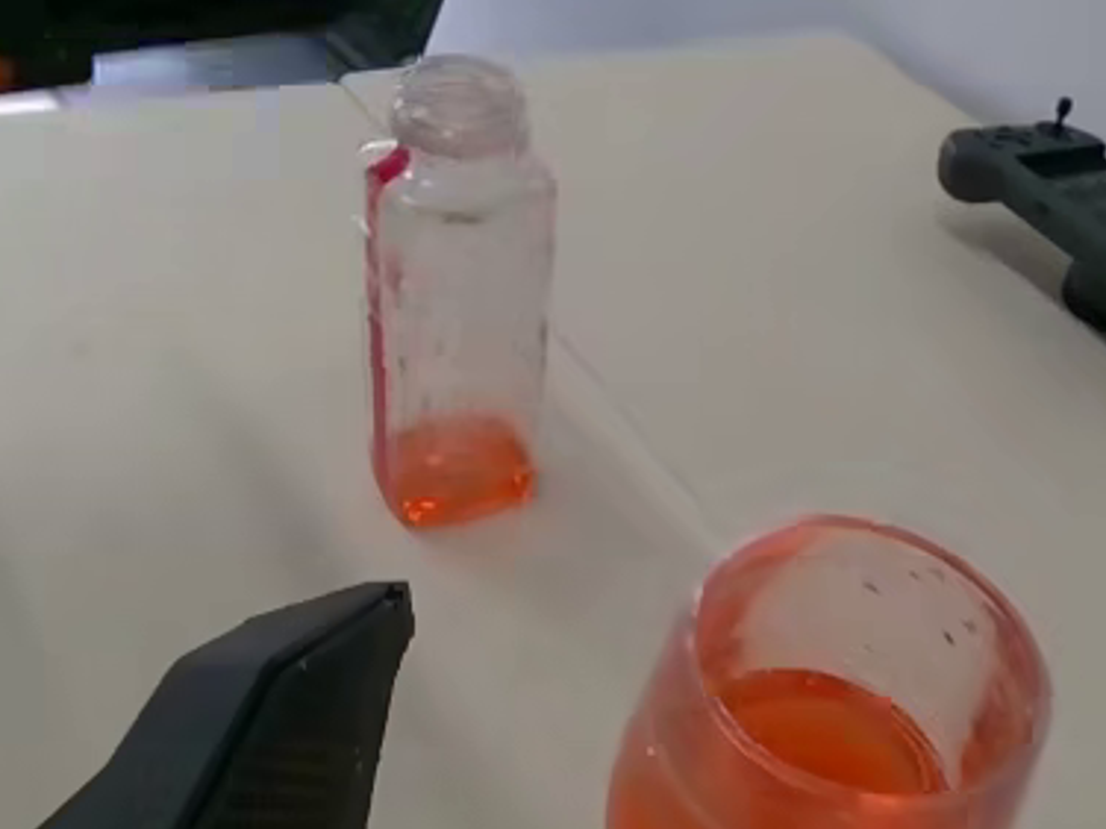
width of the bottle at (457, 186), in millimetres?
About 55 mm
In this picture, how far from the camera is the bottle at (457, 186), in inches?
About 12.9 in
